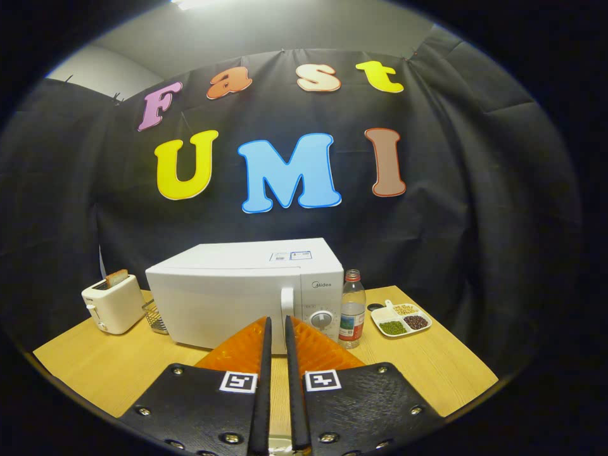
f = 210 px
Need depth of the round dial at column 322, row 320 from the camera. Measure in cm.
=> 32.5 cm
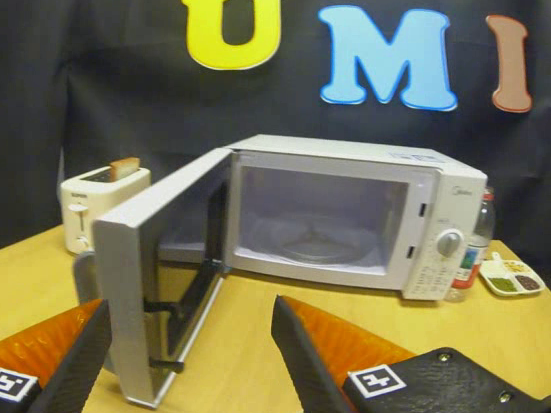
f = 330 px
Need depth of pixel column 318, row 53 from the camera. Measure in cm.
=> 74.4 cm
